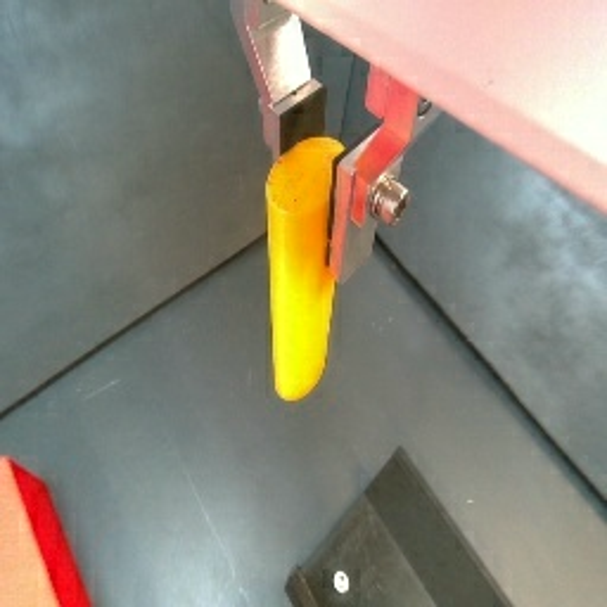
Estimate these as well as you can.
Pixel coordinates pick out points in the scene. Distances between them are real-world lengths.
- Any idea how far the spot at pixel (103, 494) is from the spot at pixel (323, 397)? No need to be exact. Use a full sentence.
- A straight line from the spot at pixel (103, 494) to the spot at pixel (323, 397) would be 18 cm long.
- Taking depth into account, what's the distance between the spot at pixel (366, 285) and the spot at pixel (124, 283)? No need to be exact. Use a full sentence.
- The direct distance between the spot at pixel (366, 285) and the spot at pixel (124, 283) works out to 23 cm.
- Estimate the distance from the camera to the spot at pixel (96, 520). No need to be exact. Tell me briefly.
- The depth of the spot at pixel (96, 520) is 27 cm.
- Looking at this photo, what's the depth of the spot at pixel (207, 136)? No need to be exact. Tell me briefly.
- The spot at pixel (207, 136) sits 34 cm from the camera.
